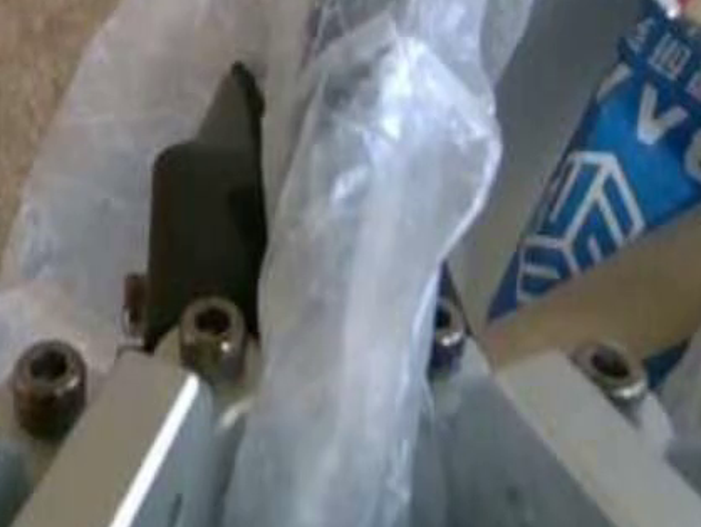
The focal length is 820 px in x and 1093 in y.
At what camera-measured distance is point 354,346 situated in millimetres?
94

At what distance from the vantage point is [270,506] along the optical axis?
0.303ft

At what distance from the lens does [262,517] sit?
0.093m

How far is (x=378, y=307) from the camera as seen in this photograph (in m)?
0.096

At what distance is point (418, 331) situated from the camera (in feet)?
0.327

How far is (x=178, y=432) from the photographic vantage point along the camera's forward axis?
8.3 centimetres

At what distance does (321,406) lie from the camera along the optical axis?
0.304 ft
